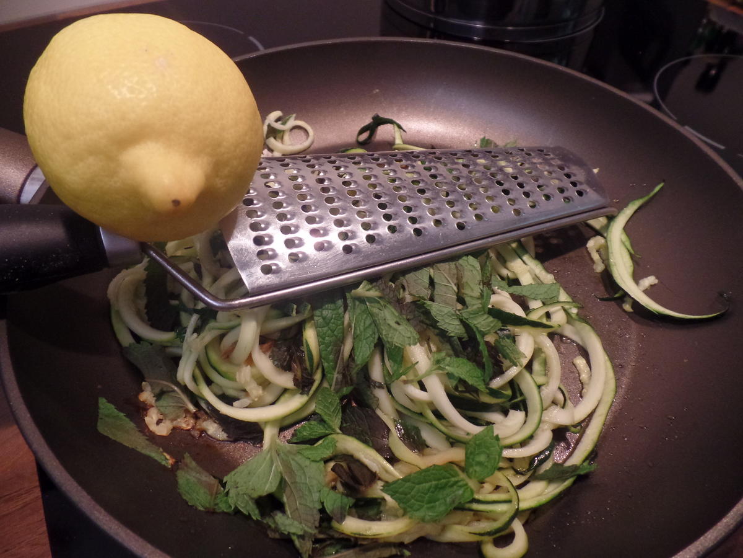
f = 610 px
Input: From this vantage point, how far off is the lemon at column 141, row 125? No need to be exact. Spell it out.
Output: fifteen centimetres
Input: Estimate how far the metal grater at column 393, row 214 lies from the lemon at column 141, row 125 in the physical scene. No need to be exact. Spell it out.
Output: ten centimetres
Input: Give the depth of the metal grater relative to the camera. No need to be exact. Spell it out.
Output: twenty-three centimetres
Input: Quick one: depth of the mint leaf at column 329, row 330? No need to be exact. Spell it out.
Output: twenty-one centimetres
